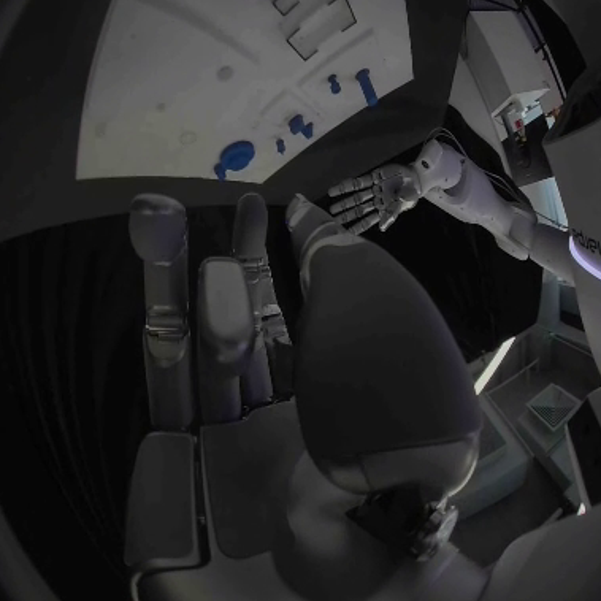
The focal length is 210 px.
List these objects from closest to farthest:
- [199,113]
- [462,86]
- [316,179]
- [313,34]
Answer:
1. [313,34]
2. [199,113]
3. [316,179]
4. [462,86]

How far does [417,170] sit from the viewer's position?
0.368m

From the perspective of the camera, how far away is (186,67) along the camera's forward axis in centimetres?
12.9

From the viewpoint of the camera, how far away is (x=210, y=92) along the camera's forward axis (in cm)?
17.2

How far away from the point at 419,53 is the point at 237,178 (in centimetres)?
39.0

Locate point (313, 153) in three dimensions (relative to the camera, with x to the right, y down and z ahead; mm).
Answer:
(27, -267, 433)

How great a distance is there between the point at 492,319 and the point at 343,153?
1327 mm

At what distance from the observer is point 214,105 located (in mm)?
194

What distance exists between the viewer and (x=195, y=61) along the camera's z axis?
12.8 cm

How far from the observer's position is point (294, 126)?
0.933 ft

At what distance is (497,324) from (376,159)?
1.215 metres

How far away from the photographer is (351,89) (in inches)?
10.17

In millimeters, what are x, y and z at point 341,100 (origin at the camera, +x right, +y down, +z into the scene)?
(66, -262, 282)

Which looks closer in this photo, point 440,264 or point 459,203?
point 459,203

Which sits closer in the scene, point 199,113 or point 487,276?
point 199,113

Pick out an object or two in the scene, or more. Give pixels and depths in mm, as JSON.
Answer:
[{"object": "board", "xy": [203, 70], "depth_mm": 142}]

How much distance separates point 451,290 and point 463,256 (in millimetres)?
187

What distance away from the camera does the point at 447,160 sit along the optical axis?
343 mm
